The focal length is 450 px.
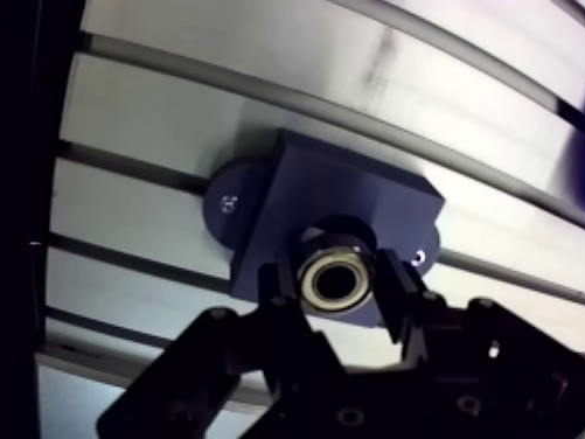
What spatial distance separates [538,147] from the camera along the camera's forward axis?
207 millimetres

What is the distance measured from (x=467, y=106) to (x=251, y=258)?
0.397 feet

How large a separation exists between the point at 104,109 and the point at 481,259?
20.9 cm

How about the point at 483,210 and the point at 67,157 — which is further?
the point at 483,210

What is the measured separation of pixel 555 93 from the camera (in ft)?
0.638

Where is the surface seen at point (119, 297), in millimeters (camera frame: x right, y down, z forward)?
(-91, 41, 222)

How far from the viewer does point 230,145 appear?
191 mm

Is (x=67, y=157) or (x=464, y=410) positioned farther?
(x=67, y=157)

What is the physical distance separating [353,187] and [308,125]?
0.113ft

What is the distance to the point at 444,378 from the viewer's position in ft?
0.308

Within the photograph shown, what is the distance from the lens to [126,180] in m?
0.193

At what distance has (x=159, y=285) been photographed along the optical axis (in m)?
0.221

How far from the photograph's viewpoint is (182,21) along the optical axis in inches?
6.42

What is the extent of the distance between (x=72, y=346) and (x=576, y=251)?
0.317 m

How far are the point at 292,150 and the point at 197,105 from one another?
4.6cm

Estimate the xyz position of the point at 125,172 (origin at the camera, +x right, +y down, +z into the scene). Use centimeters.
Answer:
(-7.6, -2.2, 19.4)

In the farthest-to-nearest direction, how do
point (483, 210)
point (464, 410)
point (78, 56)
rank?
point (483, 210) > point (78, 56) > point (464, 410)

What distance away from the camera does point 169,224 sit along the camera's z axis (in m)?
0.206

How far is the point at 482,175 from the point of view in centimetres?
22.0

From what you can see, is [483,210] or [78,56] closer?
[78,56]

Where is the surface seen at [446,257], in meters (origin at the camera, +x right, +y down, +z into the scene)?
(0.087, 0.021, 0.243)

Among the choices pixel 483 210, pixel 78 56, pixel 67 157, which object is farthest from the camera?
pixel 483 210

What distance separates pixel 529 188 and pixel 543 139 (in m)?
0.033
